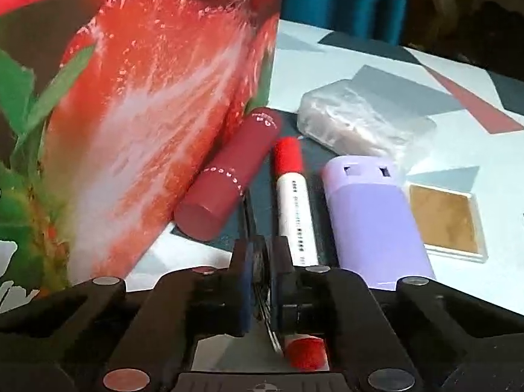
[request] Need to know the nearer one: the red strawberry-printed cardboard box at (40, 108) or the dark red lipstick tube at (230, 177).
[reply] the red strawberry-printed cardboard box
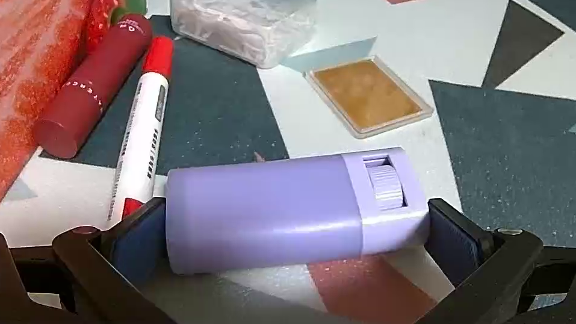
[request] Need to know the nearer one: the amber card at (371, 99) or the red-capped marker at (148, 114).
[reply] the red-capped marker
